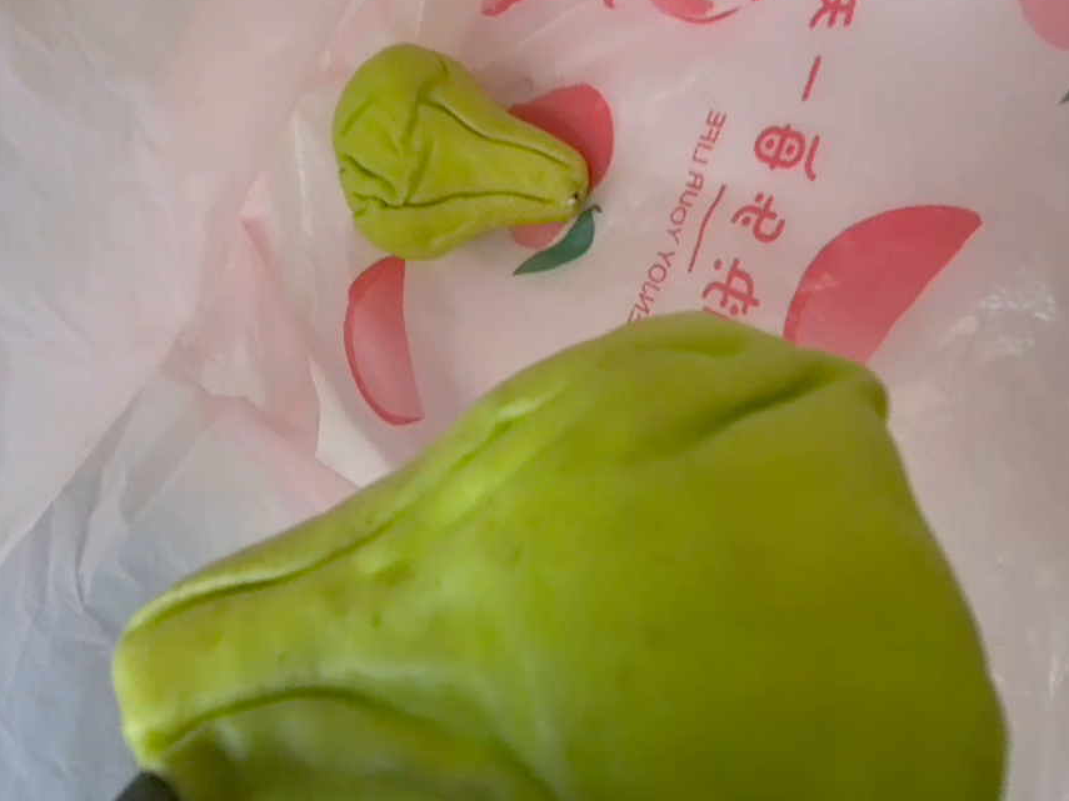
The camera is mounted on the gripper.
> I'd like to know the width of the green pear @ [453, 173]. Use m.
0.07 m
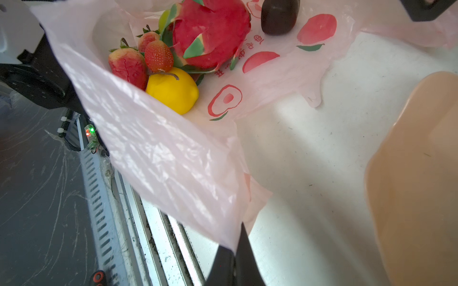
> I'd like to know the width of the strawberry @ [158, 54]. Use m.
0.04 m
